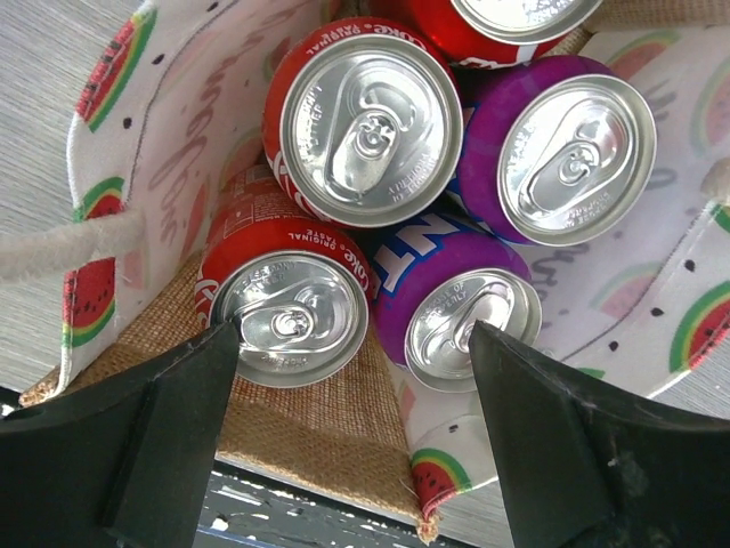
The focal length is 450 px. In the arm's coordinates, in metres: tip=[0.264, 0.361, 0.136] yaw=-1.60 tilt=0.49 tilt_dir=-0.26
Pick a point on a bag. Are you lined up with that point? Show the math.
Bag: at (308, 441)
Where the gripper would land: (351, 331)
Offset right in the image: about -0.016 m
Offset up in the image: about -0.036 m
Image right, in the arm's axes = (cos(yaw), sin(yaw)) = (cos(-1.60), sin(-1.60)) = (-0.029, -1.000)
Image up, in the arm's axes = (-sin(yaw), cos(yaw)) = (1.000, -0.029)
Move = offset right * image right + offset up * image up = -0.016 * (-0.029, -1.000) + (-0.036) * (1.000, -0.029) = (-0.036, 0.017) m
Target = tip + move = (0.264, 0.361) + (-0.036, 0.017) = (0.228, 0.378) m
Distance to move = sqrt((-0.036)^2 + 0.017^2) = 0.040 m
Lined up (within 0.02 m)? 0.040 >= 0.02, so no
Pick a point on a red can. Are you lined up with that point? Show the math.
Red can: at (290, 308)
Where the gripper would land: (351, 331)
Offset right in the image: about -0.019 m
Offset up in the image: about 0.010 m
Image right, in the arm's axes = (cos(yaw), sin(yaw)) = (cos(-1.60), sin(-1.60)) = (-0.029, -1.000)
Image up, in the arm's axes = (-sin(yaw), cos(yaw)) = (1.000, -0.029)
Move = offset right * image right + offset up * image up = -0.019 * (-0.029, -1.000) + 0.010 * (1.000, -0.029) = (0.011, 0.019) m
Target = tip + move = (0.264, 0.361) + (0.011, 0.019) = (0.275, 0.380) m
Distance to move = sqrt(0.011^2 + 0.019^2) = 0.022 m
Lined up (within 0.02 m)? 0.022 >= 0.02, so no
